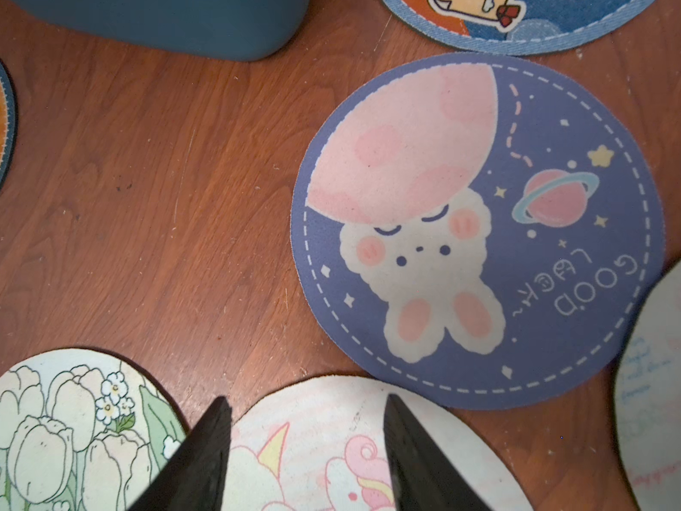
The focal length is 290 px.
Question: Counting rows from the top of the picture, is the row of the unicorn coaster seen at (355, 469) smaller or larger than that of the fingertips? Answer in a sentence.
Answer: The row number is larger for the unicorn coaster seen at (355, 469).

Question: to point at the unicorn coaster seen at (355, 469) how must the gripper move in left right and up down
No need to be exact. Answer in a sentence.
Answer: Adjust 1 in to the right and 3 in down.

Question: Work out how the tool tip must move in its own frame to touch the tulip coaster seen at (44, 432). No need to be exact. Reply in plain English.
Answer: Should be 6 in to the left, 3 in down and 2 in forward.

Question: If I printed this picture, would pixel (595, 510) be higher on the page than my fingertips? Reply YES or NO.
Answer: NO.

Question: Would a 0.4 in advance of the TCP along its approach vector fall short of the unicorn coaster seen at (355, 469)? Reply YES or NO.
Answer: YES

